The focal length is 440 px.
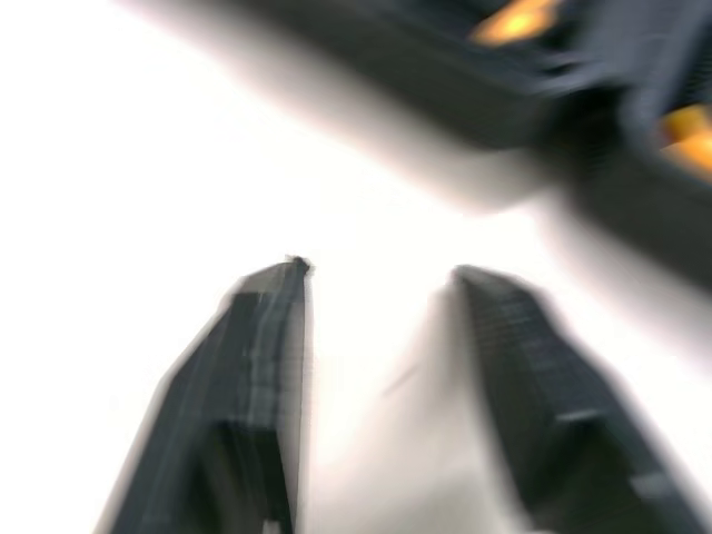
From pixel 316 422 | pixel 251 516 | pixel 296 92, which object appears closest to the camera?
pixel 251 516

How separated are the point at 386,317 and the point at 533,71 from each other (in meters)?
0.066

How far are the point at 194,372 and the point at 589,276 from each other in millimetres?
92

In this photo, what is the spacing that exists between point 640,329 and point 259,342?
8.8cm

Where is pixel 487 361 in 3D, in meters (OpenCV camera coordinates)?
(0.023, 0.017, 0.077)

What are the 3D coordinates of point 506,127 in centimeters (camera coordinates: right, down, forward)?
(3.6, -3.3, 10.4)

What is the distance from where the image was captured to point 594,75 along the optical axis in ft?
0.344

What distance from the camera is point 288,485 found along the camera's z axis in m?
0.061

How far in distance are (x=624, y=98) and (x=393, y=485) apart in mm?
102

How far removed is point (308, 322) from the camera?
0.101 metres

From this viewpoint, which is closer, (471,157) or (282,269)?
(282,269)

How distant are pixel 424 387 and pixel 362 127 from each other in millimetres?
75

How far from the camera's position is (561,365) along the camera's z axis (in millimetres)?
62

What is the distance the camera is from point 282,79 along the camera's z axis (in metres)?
0.136

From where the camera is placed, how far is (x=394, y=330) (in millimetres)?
101

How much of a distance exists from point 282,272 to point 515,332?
0.139ft

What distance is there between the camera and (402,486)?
0.086m

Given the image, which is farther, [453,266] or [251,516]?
[453,266]

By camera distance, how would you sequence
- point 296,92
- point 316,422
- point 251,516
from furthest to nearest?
point 296,92 > point 316,422 > point 251,516

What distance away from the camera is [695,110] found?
102 millimetres

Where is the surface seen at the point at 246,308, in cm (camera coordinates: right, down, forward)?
(-1.8, 0.7, 6.9)

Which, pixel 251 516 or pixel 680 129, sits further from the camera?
pixel 680 129

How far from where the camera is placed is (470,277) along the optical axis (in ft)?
0.290
